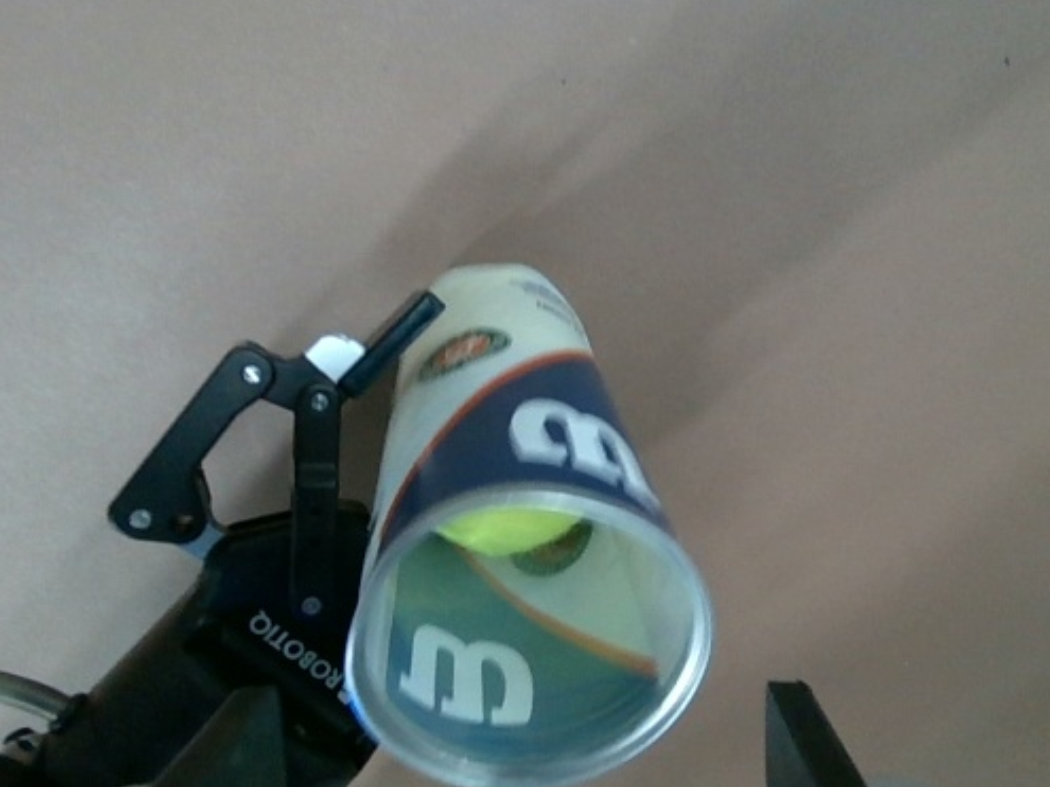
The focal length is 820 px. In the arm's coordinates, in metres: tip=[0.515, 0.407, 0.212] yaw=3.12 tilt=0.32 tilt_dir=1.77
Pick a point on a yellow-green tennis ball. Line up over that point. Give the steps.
Yellow-green tennis ball: pixel (493, 533)
Where the gripper would land: (522, 583)
Gap right in the picture ≈ -0.006 m
Gap up in the picture ≈ 0.010 m
Picture right, in the arm's axes = (cos(yaw), sin(yaw)) = (cos(3.12), sin(3.12)) = (-1.000, 0.022)
Picture up, in the arm's axes = (-sin(yaw), cos(yaw)) = (-0.022, -1.000)
Move = gap right × picture right + gap up × picture up = -0.006 × (-1.000, 0.022) + 0.010 × (-0.022, -1.000) = (0.006, -0.010) m
New position = tip + move = (0.515, 0.407) + (0.006, -0.010) = (0.521, 0.397) m
Distance to move = √(0.006² + (-0.010)²) = 0.012 m
Already lined up (within 0.02 m)? 0.012 < 0.02, so yes
